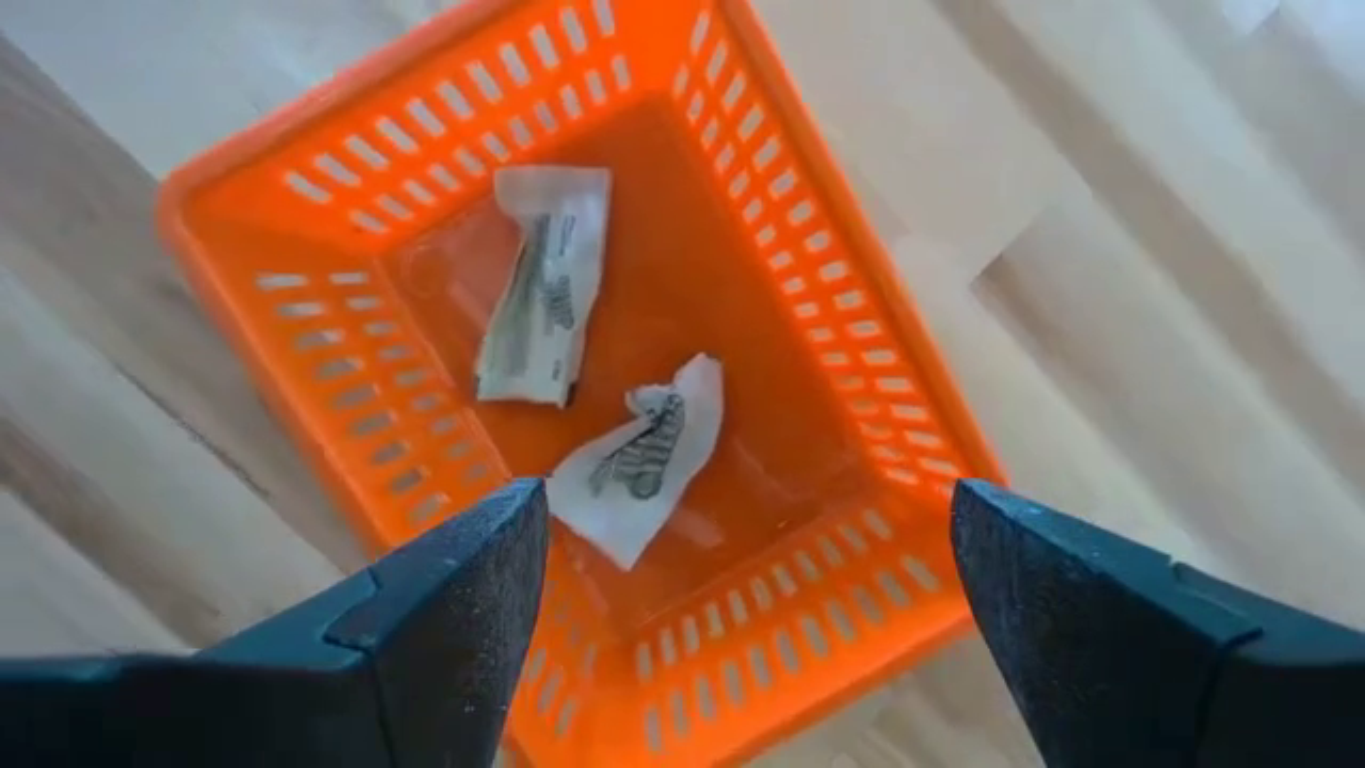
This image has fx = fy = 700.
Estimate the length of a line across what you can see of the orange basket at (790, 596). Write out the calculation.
Actual span ≈ 11.2 cm
Opposite edges: (357, 526), (869, 226)
Apparent span = √((869 - 357)² + (526 - 226)²) = 593 px
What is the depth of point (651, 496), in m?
0.178
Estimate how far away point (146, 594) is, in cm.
18.6
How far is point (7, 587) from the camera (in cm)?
18.4
